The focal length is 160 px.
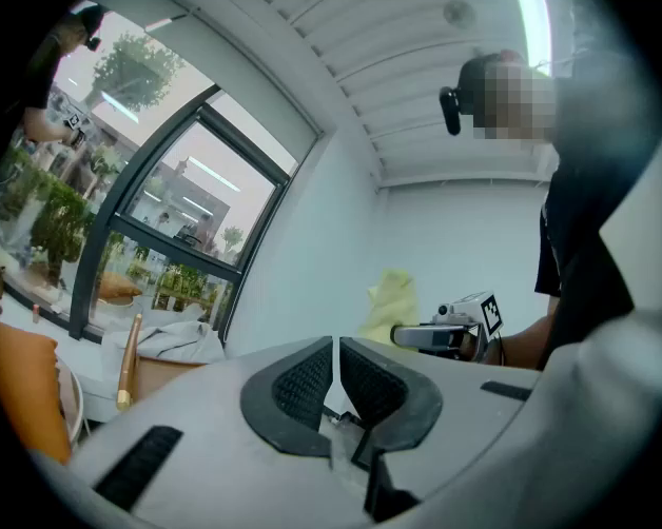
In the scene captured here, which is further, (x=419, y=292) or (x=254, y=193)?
(x=419, y=292)

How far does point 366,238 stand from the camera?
69.35 inches

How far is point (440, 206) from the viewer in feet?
4.917

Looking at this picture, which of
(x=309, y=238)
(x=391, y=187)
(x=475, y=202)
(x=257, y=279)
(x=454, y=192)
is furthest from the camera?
(x=391, y=187)

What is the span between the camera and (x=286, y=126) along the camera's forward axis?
1049 millimetres

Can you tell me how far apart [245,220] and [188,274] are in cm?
55.5

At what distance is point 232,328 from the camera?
0.899 meters

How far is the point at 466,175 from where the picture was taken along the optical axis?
4.436 feet

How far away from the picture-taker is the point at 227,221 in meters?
0.922

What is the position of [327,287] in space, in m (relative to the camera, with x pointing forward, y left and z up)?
(1.294, 0.030, -0.186)

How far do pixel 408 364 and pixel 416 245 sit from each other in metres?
1.676

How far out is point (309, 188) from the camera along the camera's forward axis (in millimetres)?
1067

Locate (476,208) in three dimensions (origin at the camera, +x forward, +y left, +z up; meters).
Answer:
(1.253, -1.526, 0.586)

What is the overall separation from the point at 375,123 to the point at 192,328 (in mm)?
2362

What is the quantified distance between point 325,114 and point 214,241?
1433 mm

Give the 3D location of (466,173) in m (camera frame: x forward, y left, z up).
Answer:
(1.355, -1.581, 1.065)

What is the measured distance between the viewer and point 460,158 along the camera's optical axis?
1.286m

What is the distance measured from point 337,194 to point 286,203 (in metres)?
0.483

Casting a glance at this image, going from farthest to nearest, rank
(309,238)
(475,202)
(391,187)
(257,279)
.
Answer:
(391,187)
(475,202)
(309,238)
(257,279)

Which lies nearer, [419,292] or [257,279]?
[257,279]

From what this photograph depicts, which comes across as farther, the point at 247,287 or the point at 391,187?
the point at 391,187

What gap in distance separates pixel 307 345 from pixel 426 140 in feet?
6.985

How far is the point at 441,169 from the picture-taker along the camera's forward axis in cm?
153.0
